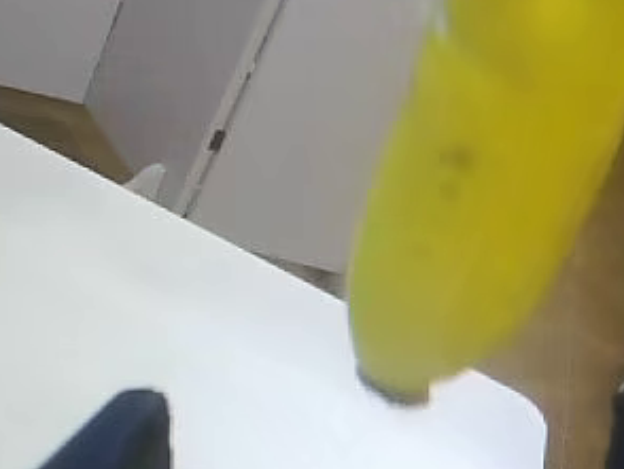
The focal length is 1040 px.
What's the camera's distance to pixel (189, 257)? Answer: 80.8 centimeters
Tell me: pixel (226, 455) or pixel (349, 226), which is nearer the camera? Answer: pixel (226, 455)
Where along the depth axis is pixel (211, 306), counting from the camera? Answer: 77.3 centimeters
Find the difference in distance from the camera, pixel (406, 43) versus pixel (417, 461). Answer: 106.9 centimeters
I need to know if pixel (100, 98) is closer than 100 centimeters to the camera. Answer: no
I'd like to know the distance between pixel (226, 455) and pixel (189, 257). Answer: 19.4 centimeters
